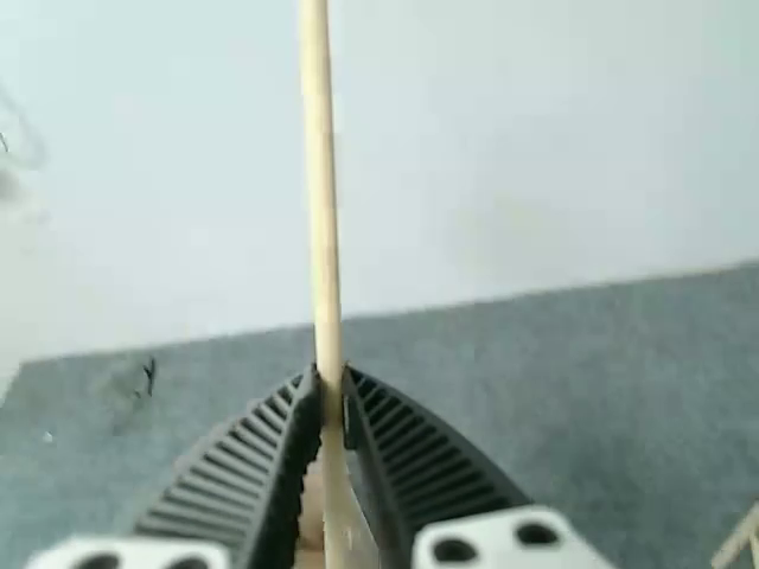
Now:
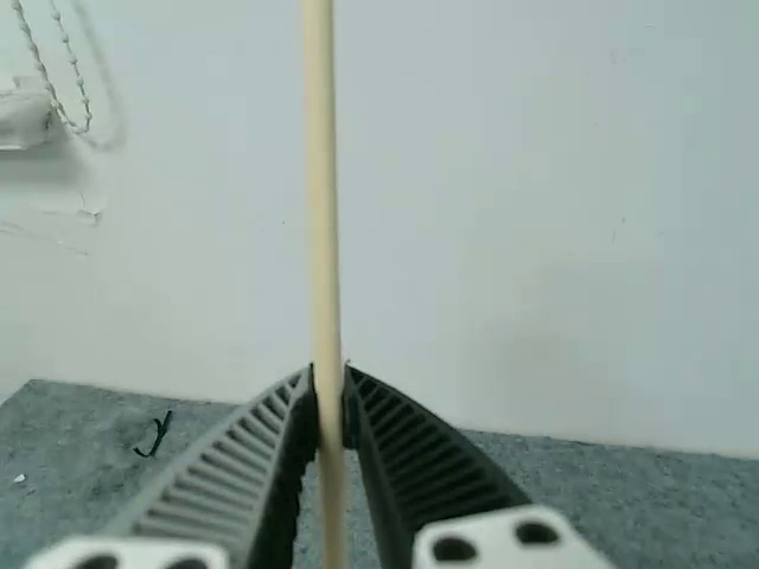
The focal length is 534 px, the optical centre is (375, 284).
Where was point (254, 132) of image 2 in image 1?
[154, 122]
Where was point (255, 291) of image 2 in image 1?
[194, 249]
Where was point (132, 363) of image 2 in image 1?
[108, 328]
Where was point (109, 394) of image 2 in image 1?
[97, 357]
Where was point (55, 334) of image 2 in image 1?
[34, 320]
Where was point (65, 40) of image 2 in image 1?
out of view
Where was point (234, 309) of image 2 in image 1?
[180, 267]
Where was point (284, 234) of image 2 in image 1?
[203, 199]
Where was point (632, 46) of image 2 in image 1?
out of view
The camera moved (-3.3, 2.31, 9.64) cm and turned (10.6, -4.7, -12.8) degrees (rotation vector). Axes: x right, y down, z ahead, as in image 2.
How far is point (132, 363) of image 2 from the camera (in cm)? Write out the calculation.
In image 1: (108, 328)
Lens distortion: small
With the camera's turn undone = (108, 328) rotated by (-10.6, 4.7, 12.8) degrees = (141, 370)
Disparity in x = 141 − 132 = 9 px, too small to triangulate
Depth by eye ≈ 47.8 cm
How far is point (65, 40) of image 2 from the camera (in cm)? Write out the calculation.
In image 1: out of view, so can't triangulate
Depth by eye ≈ 34.6 cm
